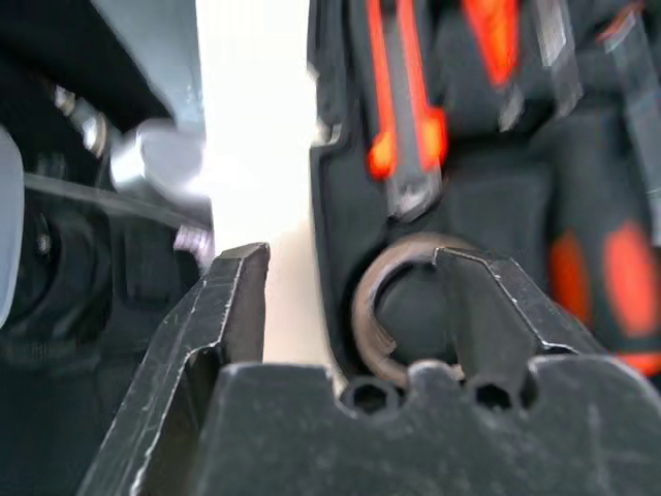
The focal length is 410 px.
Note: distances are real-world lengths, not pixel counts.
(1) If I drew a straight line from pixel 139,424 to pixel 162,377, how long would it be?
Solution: 0.8 centimetres
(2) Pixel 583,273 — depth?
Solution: 13.2 centimetres
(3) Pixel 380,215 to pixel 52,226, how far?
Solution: 23.9 centimetres
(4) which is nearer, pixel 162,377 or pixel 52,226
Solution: Pixel 162,377
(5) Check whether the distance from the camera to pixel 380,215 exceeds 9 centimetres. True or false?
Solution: True
